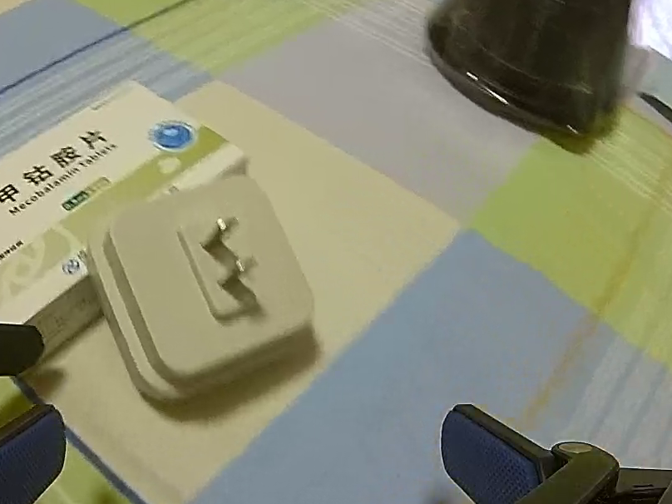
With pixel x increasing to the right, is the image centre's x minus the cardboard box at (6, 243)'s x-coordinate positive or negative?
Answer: positive
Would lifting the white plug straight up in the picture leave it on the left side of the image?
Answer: yes
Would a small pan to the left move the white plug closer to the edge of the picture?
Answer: no
